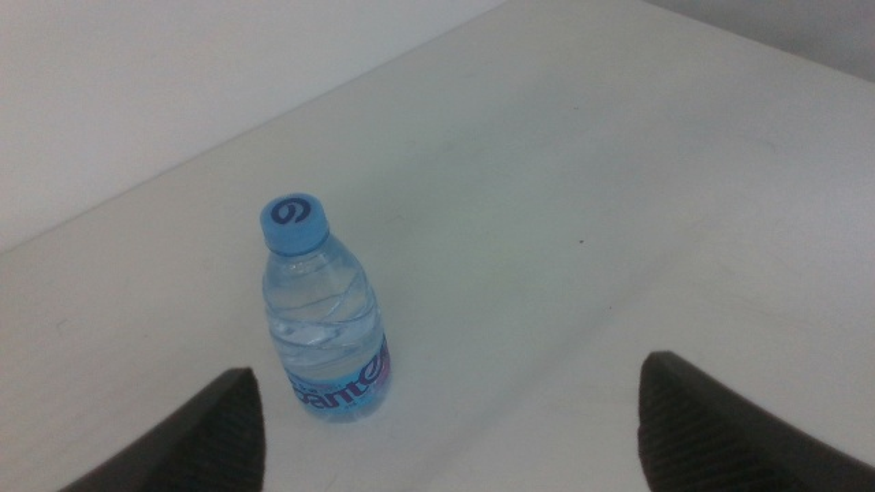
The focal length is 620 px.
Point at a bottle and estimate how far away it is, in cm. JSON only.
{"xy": [320, 299], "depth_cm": 30.7}
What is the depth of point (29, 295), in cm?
49.9
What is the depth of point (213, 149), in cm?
61.5
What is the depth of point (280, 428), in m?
0.399
